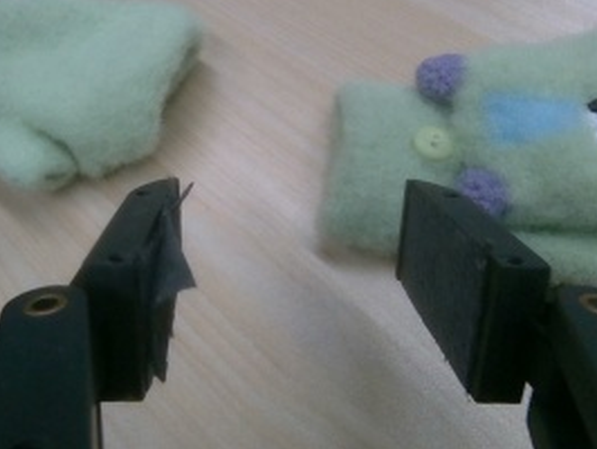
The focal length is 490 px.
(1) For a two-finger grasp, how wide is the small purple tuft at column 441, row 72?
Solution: Approx. 1.3 centimeters.
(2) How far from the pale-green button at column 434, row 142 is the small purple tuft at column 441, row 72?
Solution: Approx. 2.3 centimeters.
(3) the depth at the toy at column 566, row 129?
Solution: Approx. 12.9 centimeters.
